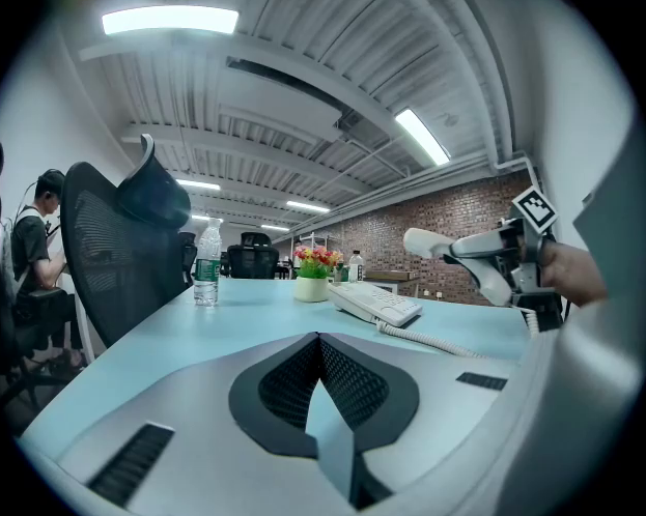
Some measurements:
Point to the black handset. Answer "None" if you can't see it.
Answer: None
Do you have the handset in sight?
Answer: Yes
